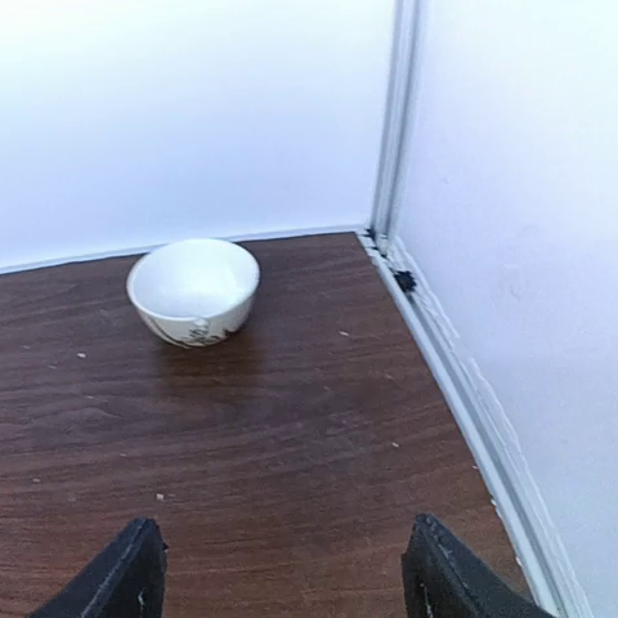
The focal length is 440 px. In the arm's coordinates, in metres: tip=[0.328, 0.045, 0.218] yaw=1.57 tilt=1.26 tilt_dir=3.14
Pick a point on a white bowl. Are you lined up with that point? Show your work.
White bowl: at (195, 291)
Spot straight below the gripper: below the image
Gap right in the image: about -0.083 m
Gap up in the image: about 0.298 m
Image right, in the arm's axes = (cos(yaw), sin(yaw)) = (cos(1.57), sin(1.57)) = (0.001, 1.000)
Image up, in the arm's axes = (-sin(yaw), cos(yaw)) = (-1.000, 0.001)
Move = gap right * image right + gap up * image up = -0.083 * (0.001, 1.000) + 0.298 * (-1.000, 0.001) = (-0.298, -0.083) m
Target = tip + move = (0.328, 0.045) + (-0.298, -0.083) = (0.030, -0.038) m
Length of the move = sqrt((-0.298)^2 + (-0.083)^2) = 0.309 m
Lined up (within 0.02 m)? 0.309 >= 0.02, so no
